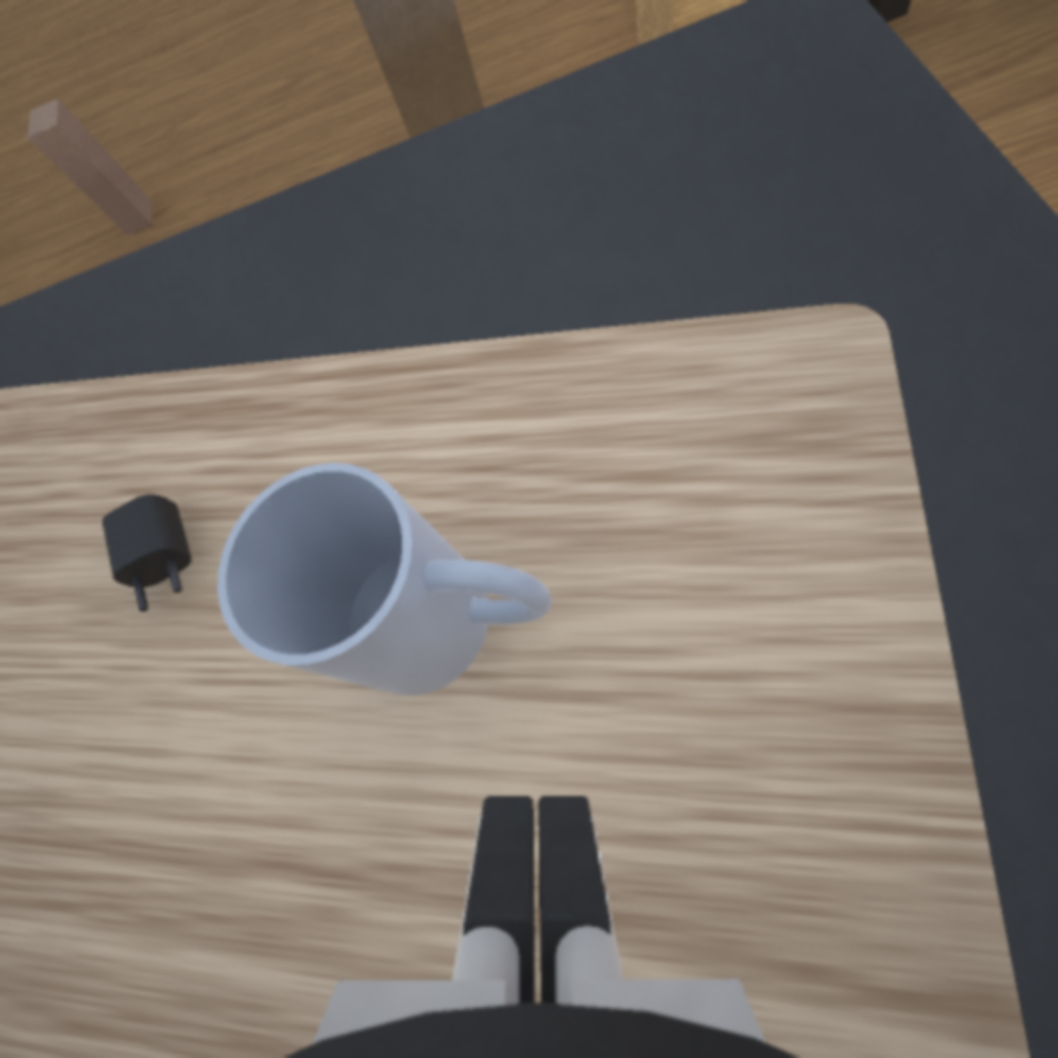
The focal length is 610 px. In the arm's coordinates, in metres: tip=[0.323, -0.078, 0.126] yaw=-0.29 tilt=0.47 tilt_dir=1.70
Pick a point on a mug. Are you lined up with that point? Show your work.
Mug: at (342, 573)
Going straight down, the gripper lands at: (602, 802)
Gap right in the picture ≈ -0.107 m
Gap up in the picture ≈ 0.092 m
Picture right, in the arm's axes = (cos(yaw), sin(yaw)) = (cos(-0.29), sin(-0.29)) = (0.958, -0.286)
Picture up, in the arm's axes = (-sin(yaw), cos(yaw)) = (0.286, 0.958)
Move = gap right × picture right + gap up × picture up = -0.107 × (0.958, -0.286) + 0.092 × (0.286, 0.958) = (-0.076, 0.119) m
New position = tip + move = (0.323, -0.078) + (-0.076, 0.119) = (0.247, 0.041) m
Distance to move = √((-0.076)² + 0.119²) = 0.141 m
Lined up (within 0.02 m)? 0.141 ≥ 0.02, so no
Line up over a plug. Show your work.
Plug: at (146, 545)
Going straight down, the gripper lands at: (602, 802)
Gap right in the picture ≈ -0.211 m
Gap up in the picture ≈ 0.113 m
Picture right, in the arm's axes = (cos(yaw), sin(yaw)) = (cos(-0.29), sin(-0.29)) = (0.958, -0.286)
Picture up, in the arm's axes = (-sin(yaw), cos(yaw)) = (0.286, 0.958)
Move = gap right × picture right + gap up × picture up = -0.211 × (0.958, -0.286) + 0.113 × (0.286, 0.958) = (-0.170, 0.169) m
New position = tip + move = (0.323, -0.078) + (-0.170, 0.169) = (0.153, 0.091) m
Distance to move = √((-0.170)² + 0.169²) = 0.240 m
Lined up to begin with (within 0.02 m)? 0.240 ≥ 0.02, so no
